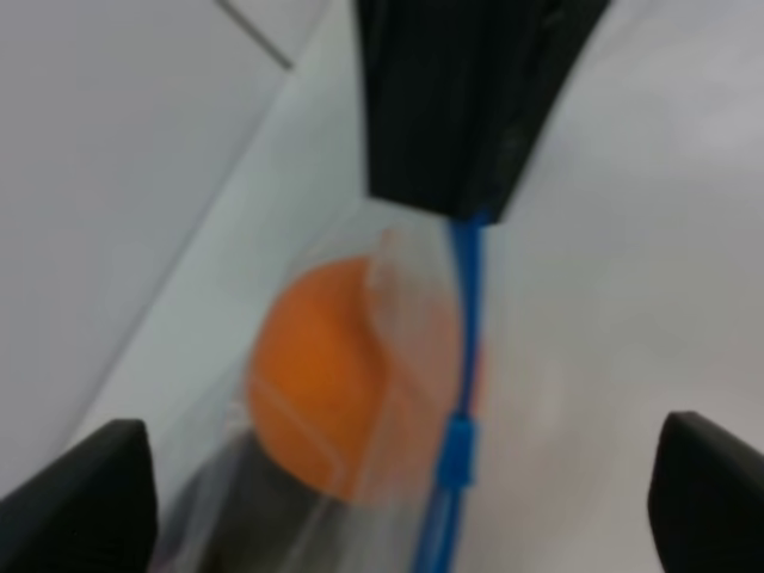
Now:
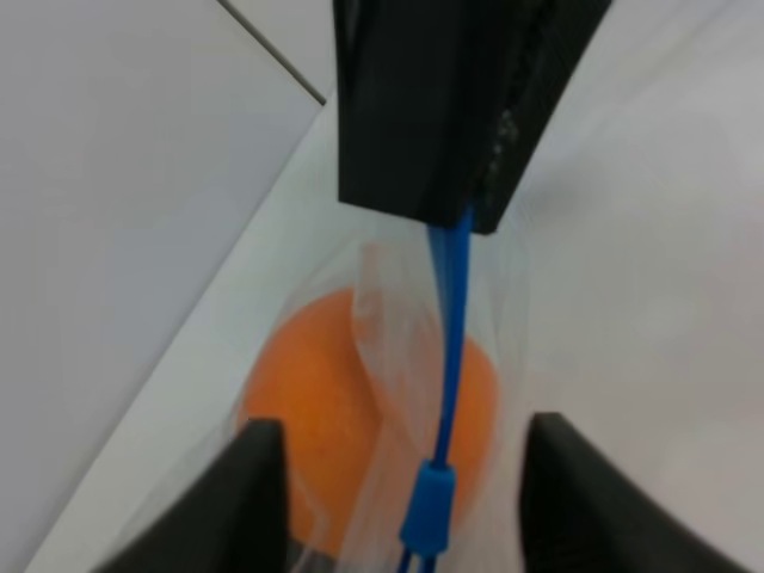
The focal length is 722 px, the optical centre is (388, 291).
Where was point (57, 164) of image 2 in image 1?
[33, 124]
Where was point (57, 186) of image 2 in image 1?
[34, 147]
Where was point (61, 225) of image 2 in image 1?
[39, 185]
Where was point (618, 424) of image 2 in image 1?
[592, 374]
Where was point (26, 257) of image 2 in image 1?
[7, 218]
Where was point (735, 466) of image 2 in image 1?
[697, 410]
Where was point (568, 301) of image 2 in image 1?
[545, 261]
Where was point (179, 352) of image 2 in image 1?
[160, 310]
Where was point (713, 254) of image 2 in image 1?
[678, 218]
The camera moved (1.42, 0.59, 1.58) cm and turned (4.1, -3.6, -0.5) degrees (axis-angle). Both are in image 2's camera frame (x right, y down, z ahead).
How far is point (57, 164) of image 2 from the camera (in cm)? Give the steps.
In image 1: (33, 124)
Lens distortion: small
With the camera's turn undone = (33, 124) rotated by (-4.1, 3.6, 0.5) degrees = (93, 179)
Disparity in x = 93 - 57 = 36 px
Pixels from centre = 93 - 388 = -295 px
Depth = (focal length * move right - pixels from centre * move ahead) / disparity = (722 * 1.42 - (-295) * 1.58) / 36 = (1025.24 - (-466.1)) / 36 = 1491.34 / 36 = 41.4 cm
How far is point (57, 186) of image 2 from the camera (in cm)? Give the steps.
In image 1: (34, 147)
Lens distortion: small
With the camera's turn undone = (34, 147) rotated by (-4.1, 3.6, 0.5) degrees = (93, 201)
Disparity in x = 93 - 57 = 36 px
Pixels from centre = 93 - 388 = -295 px
Depth = (focal length * move right - pixels from centre * move ahead) / disparity = (722 * 1.42 - (-295) * 1.58) / 36 = (1025.24 - (-466.1)) / 36 = 1491.34 / 36 = 41.4 cm
